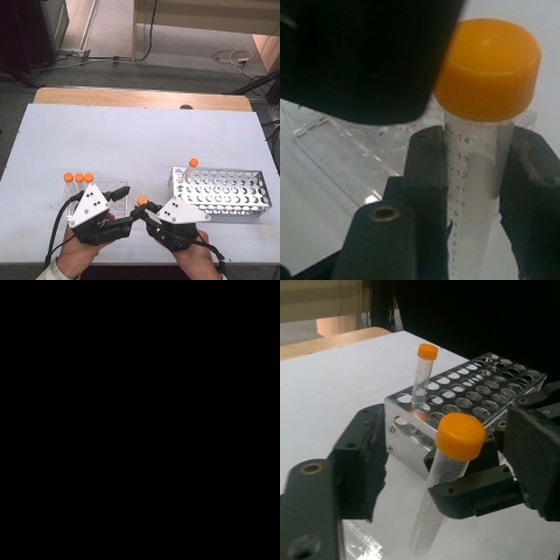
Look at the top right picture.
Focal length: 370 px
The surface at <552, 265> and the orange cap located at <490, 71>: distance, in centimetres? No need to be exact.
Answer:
roughly 5cm
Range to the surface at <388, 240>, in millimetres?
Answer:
The depth is 64mm.
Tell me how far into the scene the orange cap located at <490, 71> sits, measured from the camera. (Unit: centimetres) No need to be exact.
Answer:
6cm.
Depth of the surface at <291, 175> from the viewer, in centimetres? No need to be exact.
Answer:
Its depth is about 26cm.
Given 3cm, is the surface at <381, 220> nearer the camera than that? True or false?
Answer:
False.
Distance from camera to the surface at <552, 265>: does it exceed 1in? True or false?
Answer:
True.
